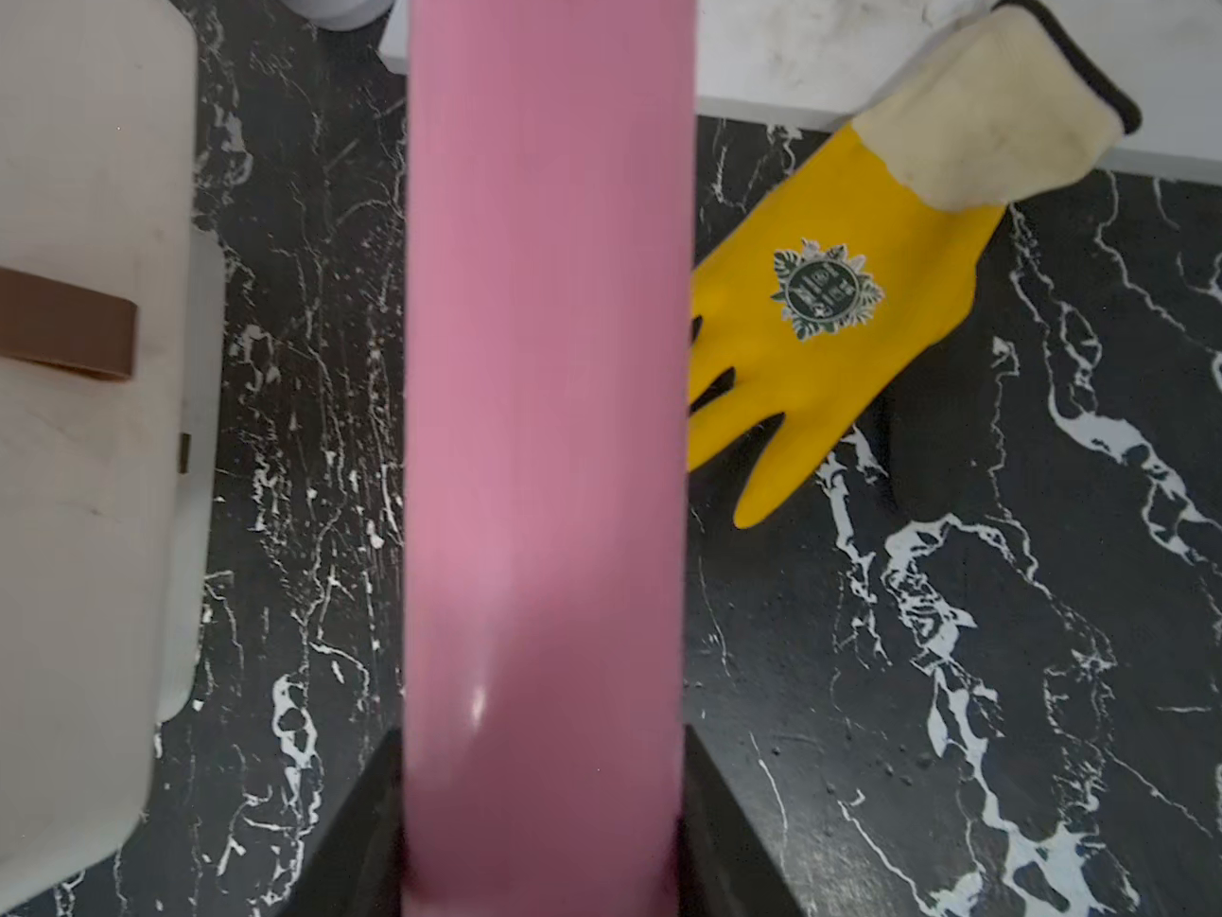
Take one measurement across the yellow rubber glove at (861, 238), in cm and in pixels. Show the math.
Physical span ≈ 9.1 cm
Opposite edges: (795, 173), (952, 327)
Apparent span = sqrt((952 - 795)^2 + (327 - 173)^2) = 220 px
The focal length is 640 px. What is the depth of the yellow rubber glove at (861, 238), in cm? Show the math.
Distance = focal length * physical span / apparent span = 640 * 9.1 / 220 = 26.5 cm
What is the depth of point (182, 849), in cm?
34.1
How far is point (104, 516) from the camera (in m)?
0.172
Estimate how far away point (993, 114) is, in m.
0.253
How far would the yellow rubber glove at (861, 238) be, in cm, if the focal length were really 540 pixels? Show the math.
Distance = focal length * physical span / apparent span = 540 * 9.1 / 220 = 22.3 cm
